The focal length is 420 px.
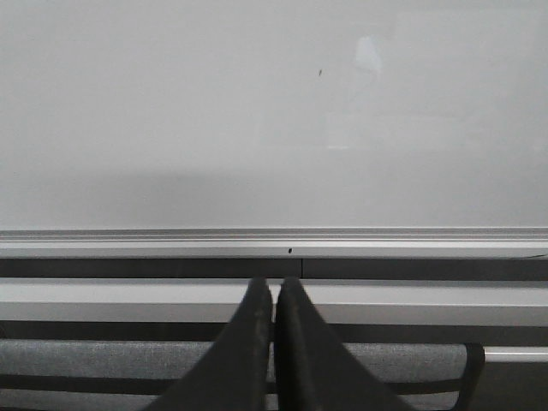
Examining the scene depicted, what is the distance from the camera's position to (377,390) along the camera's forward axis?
6.6 cm

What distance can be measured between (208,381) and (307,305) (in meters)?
0.03

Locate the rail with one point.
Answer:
[385, 244]

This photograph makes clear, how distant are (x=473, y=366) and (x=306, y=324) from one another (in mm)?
249

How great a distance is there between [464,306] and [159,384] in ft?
0.76

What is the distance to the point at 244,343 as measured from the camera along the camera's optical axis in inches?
3.11

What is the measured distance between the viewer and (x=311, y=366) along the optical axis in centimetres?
7.3

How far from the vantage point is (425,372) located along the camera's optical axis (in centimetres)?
28.0

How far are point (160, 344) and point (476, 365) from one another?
212mm

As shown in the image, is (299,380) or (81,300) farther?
(81,300)

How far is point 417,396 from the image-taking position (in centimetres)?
29.1

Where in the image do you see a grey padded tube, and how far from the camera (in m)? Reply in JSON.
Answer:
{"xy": [86, 354], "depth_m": 0.297}

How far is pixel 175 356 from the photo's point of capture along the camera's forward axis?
0.956 feet

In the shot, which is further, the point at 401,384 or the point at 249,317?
the point at 401,384

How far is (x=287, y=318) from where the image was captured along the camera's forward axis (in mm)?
91

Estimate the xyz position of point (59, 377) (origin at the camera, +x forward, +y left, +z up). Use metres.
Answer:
(0.309, 0.156, -0.137)

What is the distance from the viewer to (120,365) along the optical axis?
0.30 metres

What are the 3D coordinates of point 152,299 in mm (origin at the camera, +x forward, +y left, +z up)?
(331, 95, -87)

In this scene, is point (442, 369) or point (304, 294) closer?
point (304, 294)
